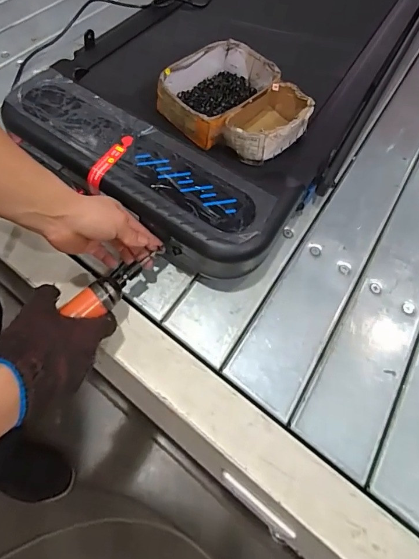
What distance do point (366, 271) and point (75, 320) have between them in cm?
42.7

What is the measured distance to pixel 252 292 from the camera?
0.606m

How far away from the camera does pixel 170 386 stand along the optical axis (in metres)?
0.567

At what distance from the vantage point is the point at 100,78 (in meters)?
0.782

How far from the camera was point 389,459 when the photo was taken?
0.569 metres

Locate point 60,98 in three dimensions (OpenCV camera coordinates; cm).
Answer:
(-24.4, -29.7, 58.8)

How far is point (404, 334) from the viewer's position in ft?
1.991

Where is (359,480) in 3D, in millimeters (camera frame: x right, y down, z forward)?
(172, 207, 552)

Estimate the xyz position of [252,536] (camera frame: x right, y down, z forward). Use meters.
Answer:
(0.106, 0.574, 1.228)

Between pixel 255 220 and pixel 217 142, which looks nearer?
pixel 255 220

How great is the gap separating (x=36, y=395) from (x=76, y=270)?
0.764 m

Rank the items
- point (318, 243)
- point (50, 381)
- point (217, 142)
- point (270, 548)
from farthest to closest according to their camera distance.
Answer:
point (270, 548)
point (318, 243)
point (217, 142)
point (50, 381)

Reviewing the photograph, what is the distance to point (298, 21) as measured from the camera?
1.098 meters

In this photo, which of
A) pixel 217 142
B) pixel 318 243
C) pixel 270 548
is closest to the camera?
pixel 217 142

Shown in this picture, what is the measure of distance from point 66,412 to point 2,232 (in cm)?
77.7

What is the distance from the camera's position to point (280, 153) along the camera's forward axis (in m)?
0.596

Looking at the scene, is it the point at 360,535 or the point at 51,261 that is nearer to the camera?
the point at 360,535

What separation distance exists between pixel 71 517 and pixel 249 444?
2.627 ft

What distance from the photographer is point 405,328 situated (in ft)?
2.006

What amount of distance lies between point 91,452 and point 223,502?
0.367 m

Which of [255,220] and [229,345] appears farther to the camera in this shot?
[229,345]

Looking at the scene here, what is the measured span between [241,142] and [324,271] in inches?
9.26

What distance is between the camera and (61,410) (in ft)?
4.199
